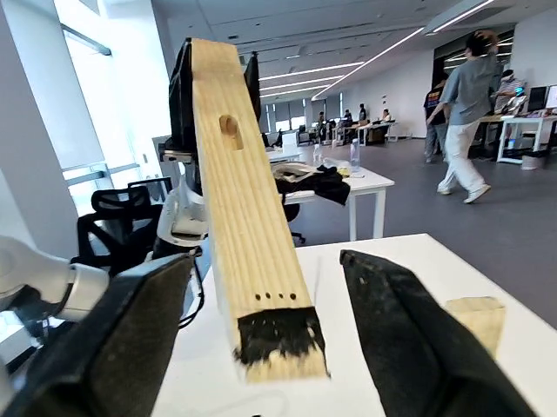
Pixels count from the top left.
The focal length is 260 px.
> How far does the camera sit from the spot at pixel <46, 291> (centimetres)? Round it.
Approx. 30 cm
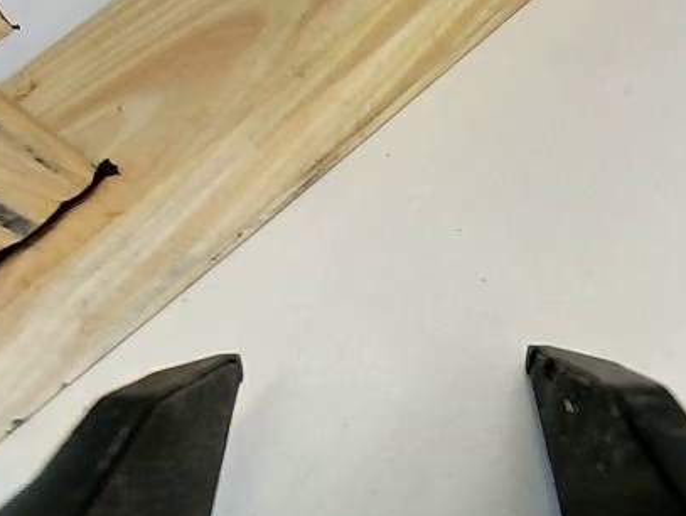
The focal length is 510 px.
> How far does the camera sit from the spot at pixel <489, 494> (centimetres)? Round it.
Approx. 9 cm
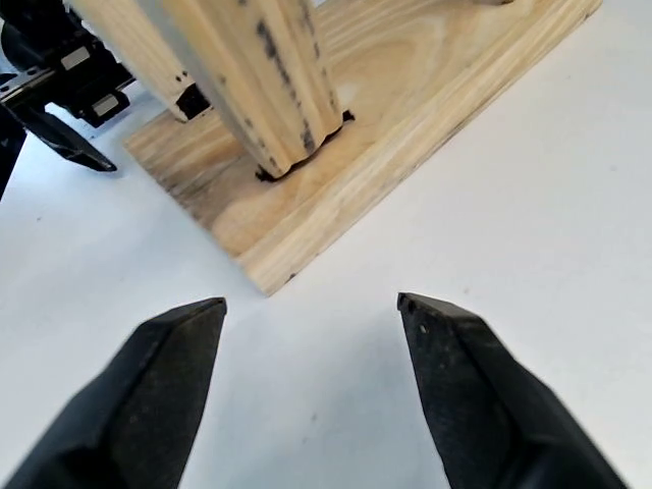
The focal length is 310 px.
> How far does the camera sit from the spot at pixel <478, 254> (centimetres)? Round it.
Approx. 12 cm
